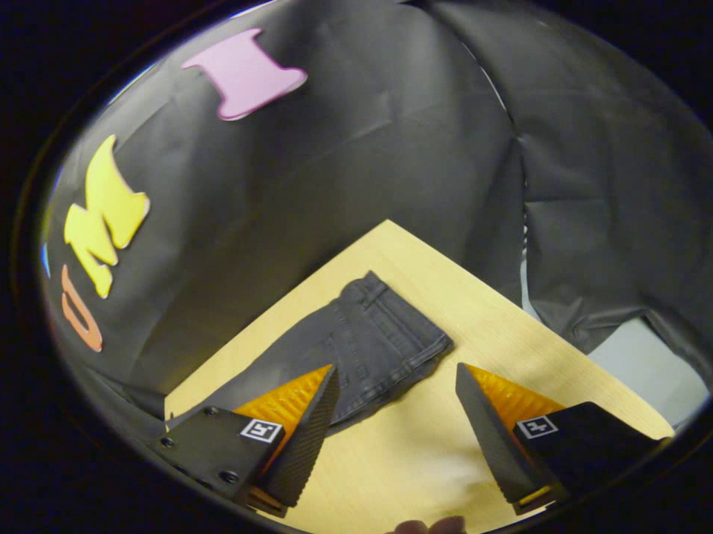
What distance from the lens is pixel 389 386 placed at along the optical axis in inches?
7.35

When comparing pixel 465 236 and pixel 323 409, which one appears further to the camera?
pixel 465 236

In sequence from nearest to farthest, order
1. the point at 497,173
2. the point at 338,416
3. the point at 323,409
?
the point at 323,409, the point at 338,416, the point at 497,173

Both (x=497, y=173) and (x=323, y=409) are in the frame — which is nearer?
(x=323, y=409)

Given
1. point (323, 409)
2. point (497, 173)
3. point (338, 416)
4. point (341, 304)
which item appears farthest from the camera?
point (497, 173)

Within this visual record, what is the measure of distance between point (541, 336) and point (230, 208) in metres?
0.45

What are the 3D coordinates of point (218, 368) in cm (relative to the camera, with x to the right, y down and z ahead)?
(-31.4, 24.4, 41.7)

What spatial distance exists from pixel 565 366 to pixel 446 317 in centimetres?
13.2

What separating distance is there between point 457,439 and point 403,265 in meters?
0.25

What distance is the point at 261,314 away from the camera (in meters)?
0.46

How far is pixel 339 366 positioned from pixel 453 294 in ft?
0.50

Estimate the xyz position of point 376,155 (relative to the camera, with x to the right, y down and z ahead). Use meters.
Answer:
(0.027, -0.217, 0.368)

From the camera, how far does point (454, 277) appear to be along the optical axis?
26.0 cm

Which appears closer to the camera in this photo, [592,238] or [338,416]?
[338,416]

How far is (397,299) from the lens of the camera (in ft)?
0.86

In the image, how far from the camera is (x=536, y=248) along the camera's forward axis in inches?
21.68

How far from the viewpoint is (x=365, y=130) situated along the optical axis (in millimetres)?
340

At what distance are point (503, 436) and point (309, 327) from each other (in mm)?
282

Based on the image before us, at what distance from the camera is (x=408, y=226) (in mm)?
451

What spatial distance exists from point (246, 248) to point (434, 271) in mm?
310

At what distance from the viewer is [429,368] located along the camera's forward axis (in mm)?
181

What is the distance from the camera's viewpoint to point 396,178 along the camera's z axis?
15.67 inches

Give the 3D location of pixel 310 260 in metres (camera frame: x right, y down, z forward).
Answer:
(-0.086, -0.013, 0.436)
